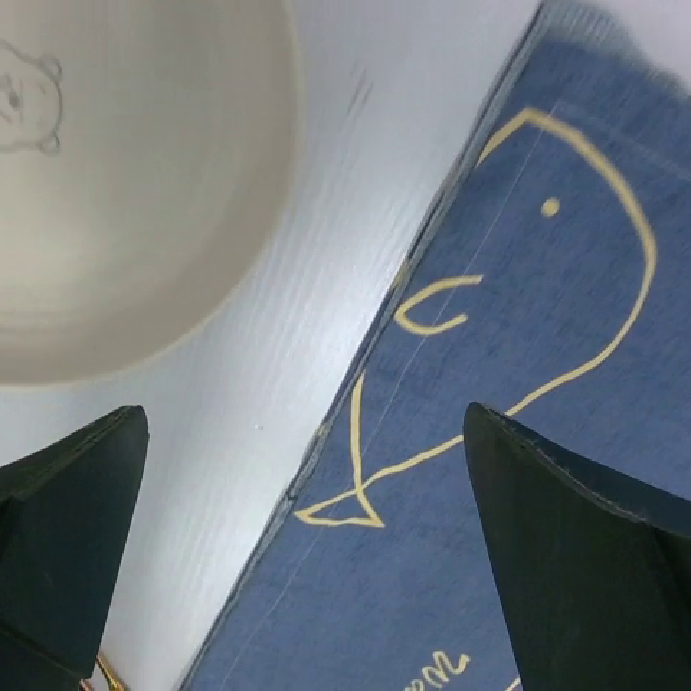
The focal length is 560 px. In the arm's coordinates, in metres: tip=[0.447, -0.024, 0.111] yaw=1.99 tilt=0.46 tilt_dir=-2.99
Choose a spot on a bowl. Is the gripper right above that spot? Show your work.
Bowl: pixel (48, 187)
Spot straight below the gripper: (277, 304)
Offset right in the image: about -0.081 m
Offset up in the image: about 0.049 m
Image right, in the arm's axes = (cos(yaw), sin(yaw)) = (cos(1.99), sin(1.99)) = (-0.407, 0.913)
Image up, in the arm's axes = (-sin(yaw), cos(yaw)) = (-0.913, -0.407)
Move = offset right * image right + offset up * image up = -0.081 * (-0.407, 0.913) + 0.049 * (-0.913, -0.407) = (-0.012, -0.094) m
New position = tip + move = (0.447, -0.024) + (-0.012, -0.094) = (0.435, -0.118) m
Length of the move = sqrt((-0.012)^2 + (-0.094)^2) = 0.095 m
Lined up (within 0.02 m)? 0.095 >= 0.02, so no
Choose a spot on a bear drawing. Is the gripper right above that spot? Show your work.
Bear drawing: pixel (5, 101)
Spot straight below the gripper: (277, 304)
Offset right in the image: about -0.090 m
Offset up in the image: about 0.078 m
Image right, in the arm's axes = (cos(yaw), sin(yaw)) = (cos(1.99), sin(1.99)) = (-0.407, 0.913)
Image up, in the arm's axes = (-sin(yaw), cos(yaw)) = (-0.913, -0.407)
Move = offset right * image right + offset up * image up = -0.090 * (-0.407, 0.913) + 0.078 * (-0.913, -0.407) = (-0.035, -0.114) m
New position = tip + move = (0.447, -0.024) + (-0.035, -0.114) = (0.412, -0.138) m
Length of the move = sqrt((-0.035)^2 + (-0.114)^2) = 0.119 m
Lined up (within 0.02 m)? 0.119 >= 0.02, so no
